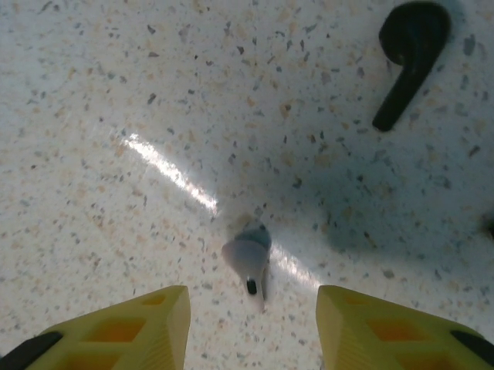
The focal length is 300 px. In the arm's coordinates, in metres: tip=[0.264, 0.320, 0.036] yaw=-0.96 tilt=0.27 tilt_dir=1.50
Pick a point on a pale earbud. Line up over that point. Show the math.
Pale earbud: pixel (248, 263)
Going straight down, the gripper lands at: (259, 278)
Gap right in the image ≈ -0.004 m
Gap up in the image ≈ 0.004 m
Image right, in the arm's axes = (cos(yaw), sin(yaw)) = (cos(-0.96), sin(-0.96)) = (0.574, -0.819)
Image up, in the arm's axes = (-sin(yaw), cos(yaw)) = (0.819, 0.574)
Move = gap right × image right + gap up × image up = -0.004 × (0.574, -0.819) + 0.004 × (0.819, 0.574) = (0.001, 0.006) m
Goal = tip + move = (0.264, 0.320) + (0.001, 0.006) = (0.265, 0.326) m
Length of the move = √(0.001² + 0.006²) = 0.006 m
Lined up before the move (within 0.02 m)? 0.006 < 0.02, so yes
